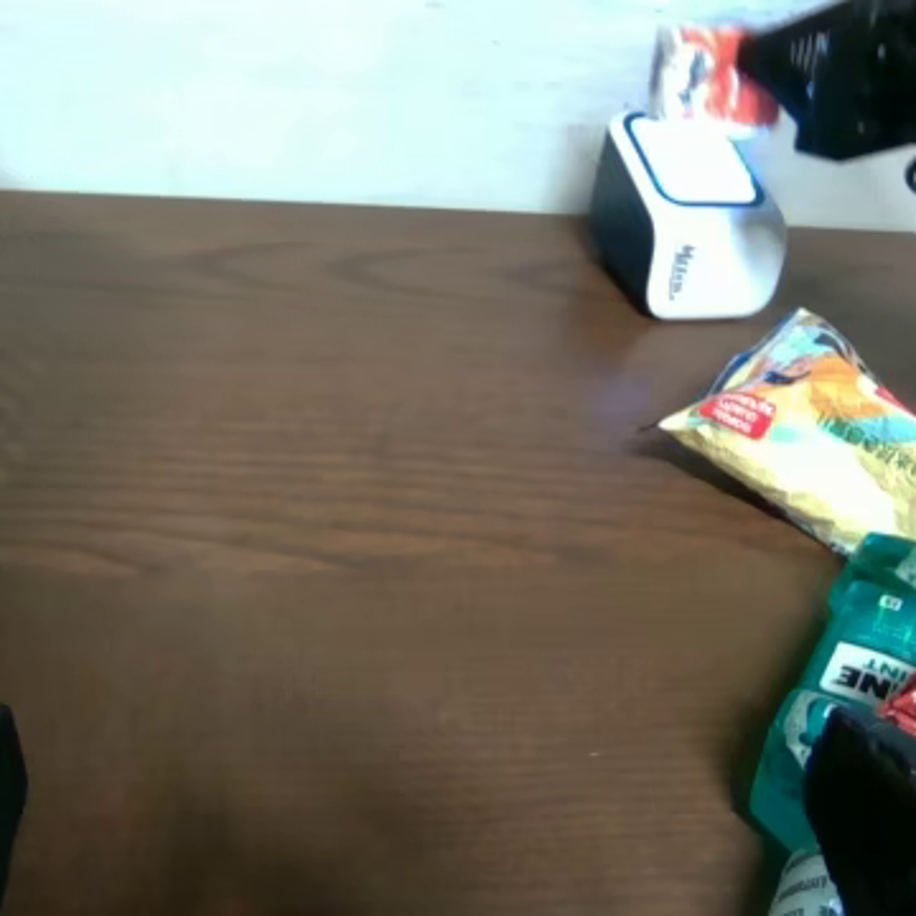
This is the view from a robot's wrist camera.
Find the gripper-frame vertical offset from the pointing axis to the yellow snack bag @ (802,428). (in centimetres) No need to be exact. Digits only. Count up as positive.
-6
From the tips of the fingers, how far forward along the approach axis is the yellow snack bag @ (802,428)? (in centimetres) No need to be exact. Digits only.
24
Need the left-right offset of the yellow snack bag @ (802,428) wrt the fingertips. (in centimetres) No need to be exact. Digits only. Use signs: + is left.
-16
